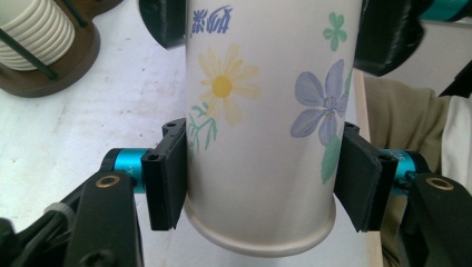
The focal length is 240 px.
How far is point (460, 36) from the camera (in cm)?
97.7
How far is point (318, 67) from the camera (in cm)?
5.6
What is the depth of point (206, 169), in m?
0.069
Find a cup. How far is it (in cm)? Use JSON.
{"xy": [271, 48], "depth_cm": 5.4}
